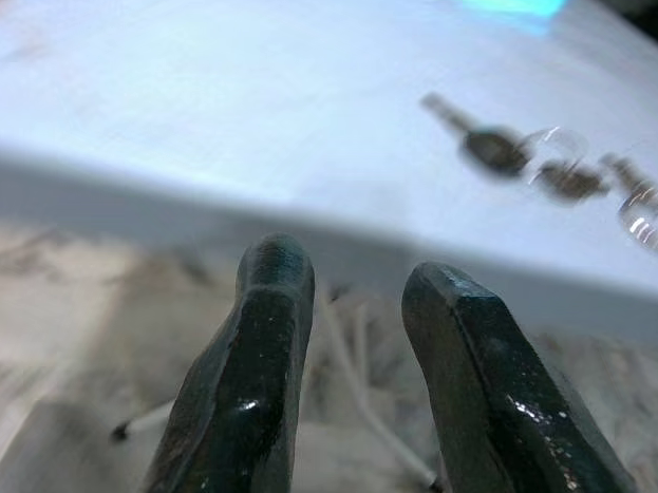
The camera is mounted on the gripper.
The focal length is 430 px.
How far is the keys at (549, 169) from where the picture was taken?
25.0 cm
How far from pixel (576, 194) is the keys at (549, 169)?
2.2 cm
Farther one, pixel (466, 338) or pixel (180, 16)?
Pixel (180, 16)
please estimate depth for pixel (16, 354)
81.7 cm
